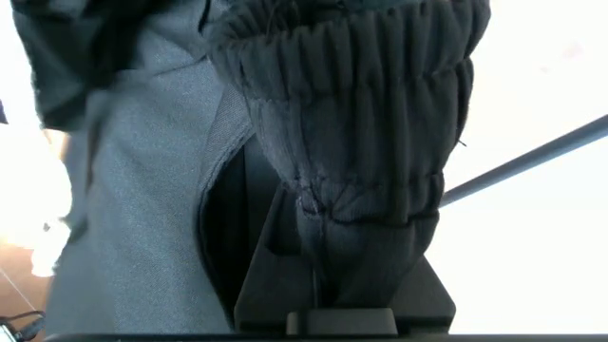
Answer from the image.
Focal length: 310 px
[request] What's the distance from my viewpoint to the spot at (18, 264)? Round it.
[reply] 0.90 m
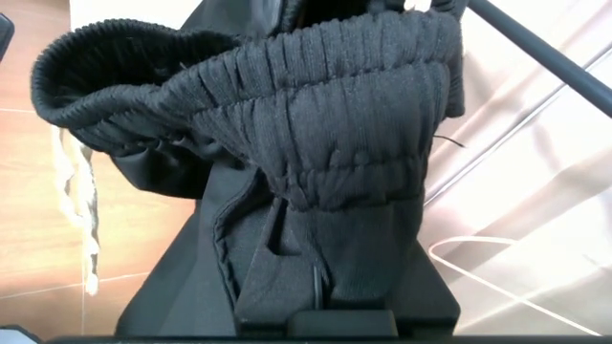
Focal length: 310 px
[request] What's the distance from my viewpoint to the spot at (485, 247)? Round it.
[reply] 0.70 m
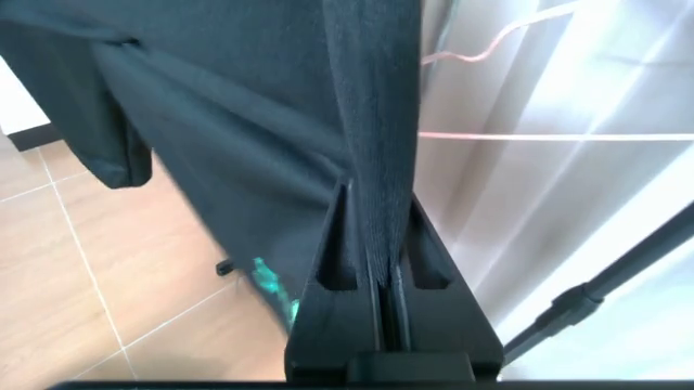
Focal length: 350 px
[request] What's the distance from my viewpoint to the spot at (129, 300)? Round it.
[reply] 1.15 m
